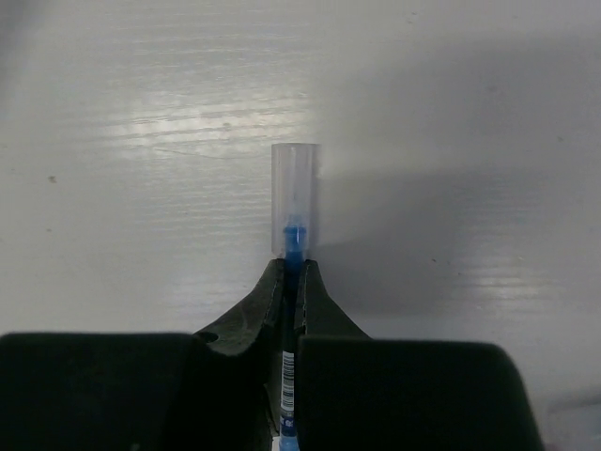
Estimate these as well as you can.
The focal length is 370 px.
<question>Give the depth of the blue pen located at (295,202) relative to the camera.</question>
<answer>I'd say 14.3 centimetres.</answer>
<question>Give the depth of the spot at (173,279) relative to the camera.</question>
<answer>I'd say 15.8 centimetres.</answer>
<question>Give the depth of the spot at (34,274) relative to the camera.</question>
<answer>I'd say 16.3 centimetres.</answer>
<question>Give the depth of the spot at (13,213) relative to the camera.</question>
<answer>I'd say 15.6 centimetres.</answer>
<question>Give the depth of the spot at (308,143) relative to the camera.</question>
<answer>I'd say 13.8 centimetres.</answer>
